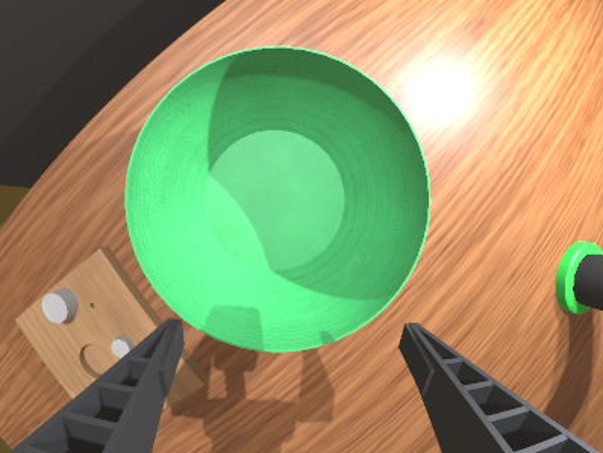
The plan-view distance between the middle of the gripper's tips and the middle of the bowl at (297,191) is 45 mm.
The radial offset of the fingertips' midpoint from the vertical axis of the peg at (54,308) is 197 mm.
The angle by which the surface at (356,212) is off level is 54°.
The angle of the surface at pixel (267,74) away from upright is 21°.
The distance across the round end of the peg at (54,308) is 27 mm.
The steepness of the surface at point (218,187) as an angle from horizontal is 0°.
